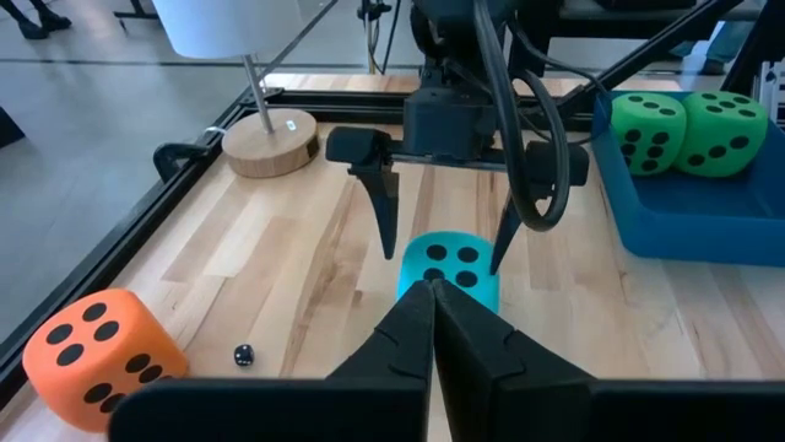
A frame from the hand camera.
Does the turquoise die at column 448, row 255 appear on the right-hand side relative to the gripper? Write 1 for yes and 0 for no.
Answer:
1
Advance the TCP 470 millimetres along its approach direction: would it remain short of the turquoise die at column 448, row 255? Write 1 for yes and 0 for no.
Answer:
0
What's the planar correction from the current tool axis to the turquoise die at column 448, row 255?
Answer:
1.3 inches right, 3.2 inches down
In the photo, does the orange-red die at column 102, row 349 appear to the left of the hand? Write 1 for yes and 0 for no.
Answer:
1
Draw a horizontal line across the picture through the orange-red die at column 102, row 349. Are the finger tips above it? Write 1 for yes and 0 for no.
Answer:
1
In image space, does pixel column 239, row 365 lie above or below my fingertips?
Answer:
Below
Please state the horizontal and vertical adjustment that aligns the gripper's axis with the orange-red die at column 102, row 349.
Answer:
8.8 inches left, 5.0 inches down
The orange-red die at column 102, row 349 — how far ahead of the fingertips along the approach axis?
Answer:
Approximately 5.5 inches
